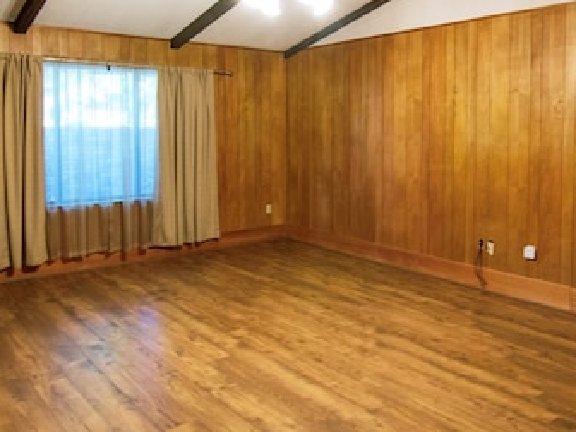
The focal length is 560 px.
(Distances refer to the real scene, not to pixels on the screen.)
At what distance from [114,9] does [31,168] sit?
5.21 feet

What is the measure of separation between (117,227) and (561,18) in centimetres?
438

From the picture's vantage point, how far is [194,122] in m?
5.99

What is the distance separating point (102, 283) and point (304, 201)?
101 inches

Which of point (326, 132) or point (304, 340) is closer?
point (304, 340)

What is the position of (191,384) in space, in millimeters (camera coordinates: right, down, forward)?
(-515, 902, 3069)

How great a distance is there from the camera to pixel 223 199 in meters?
6.44

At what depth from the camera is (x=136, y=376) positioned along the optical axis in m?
3.19

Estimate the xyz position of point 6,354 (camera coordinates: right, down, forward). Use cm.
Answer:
(-171, 83, 352)

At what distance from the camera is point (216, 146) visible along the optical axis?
6296 millimetres

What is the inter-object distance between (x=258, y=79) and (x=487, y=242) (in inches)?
131

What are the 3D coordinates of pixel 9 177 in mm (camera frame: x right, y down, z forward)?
(-2387, -338, 4904)

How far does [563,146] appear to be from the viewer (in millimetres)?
4117

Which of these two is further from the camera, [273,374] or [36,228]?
[36,228]

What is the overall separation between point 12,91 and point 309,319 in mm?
3212

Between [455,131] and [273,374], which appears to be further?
[455,131]

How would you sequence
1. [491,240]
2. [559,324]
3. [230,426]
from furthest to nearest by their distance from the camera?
1. [491,240]
2. [559,324]
3. [230,426]

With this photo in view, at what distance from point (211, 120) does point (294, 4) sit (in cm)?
155

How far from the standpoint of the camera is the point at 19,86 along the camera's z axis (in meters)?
4.91

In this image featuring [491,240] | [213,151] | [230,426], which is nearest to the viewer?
[230,426]

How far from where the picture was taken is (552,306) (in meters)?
4.27

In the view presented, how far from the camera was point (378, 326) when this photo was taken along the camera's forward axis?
154 inches

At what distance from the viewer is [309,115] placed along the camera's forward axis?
650 cm
